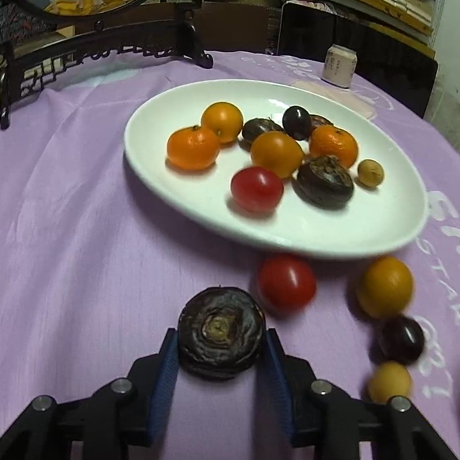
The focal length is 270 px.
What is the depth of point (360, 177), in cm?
20.3
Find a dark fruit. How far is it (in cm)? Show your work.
Position in the image: (221, 323)
Endpoints: (221, 287), (221, 380)
Size in the image = 380 - 287 = 93 px
Physical size ≈ 4.1 cm
Depth = focal length × physical size / size in the image = 270 × 4.1 / 93 = 11.9 cm
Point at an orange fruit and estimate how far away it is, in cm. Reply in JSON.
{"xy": [192, 147], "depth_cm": 17.2}
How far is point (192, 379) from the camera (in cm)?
11.7
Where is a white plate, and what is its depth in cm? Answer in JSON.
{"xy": [376, 223], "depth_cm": 17.9}
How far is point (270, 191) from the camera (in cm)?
15.4
